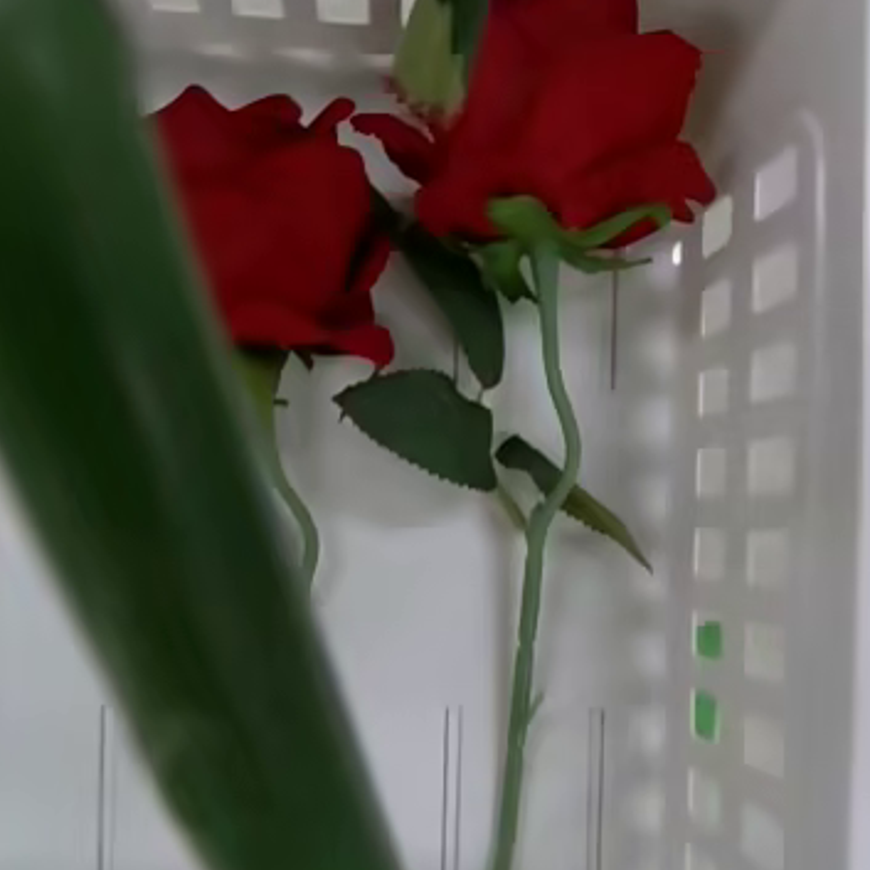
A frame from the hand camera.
(1) Suppose a straight sweep across the picture passes the leaf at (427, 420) and then the red flower at (570, 97). Does it end on the left or right side?
Solution: right
(2) A scan reads the image's pixels row by row starting from the bottom. Which does it reach first, the red flower at (570, 97) or the leaf?
Solution: the leaf
(3) Sweeping the leaf away from the red flower at (570, 97) means moving it which way in the image, left or right?
Solution: left
(4) With pixel rows counted downward from the top edge, which has the smaller row number, the leaf or the red flower at (570, 97)?
Solution: the red flower
